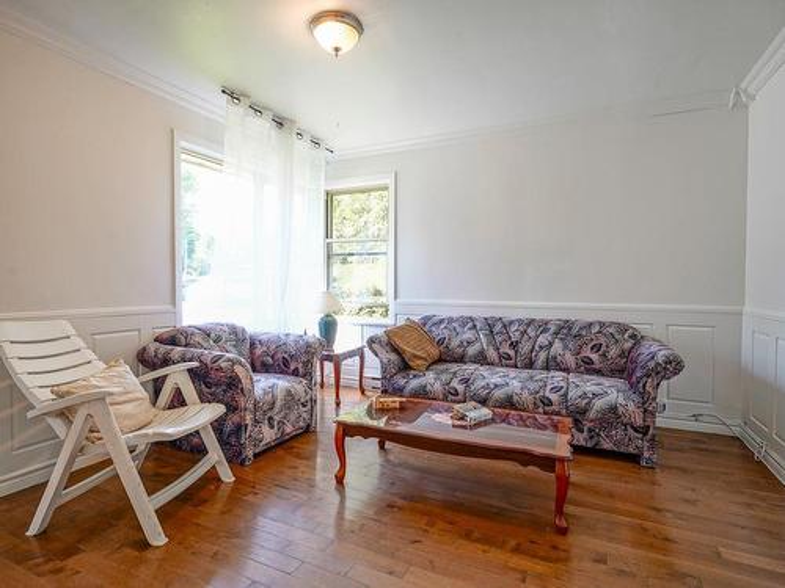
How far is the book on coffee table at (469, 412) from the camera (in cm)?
237.9
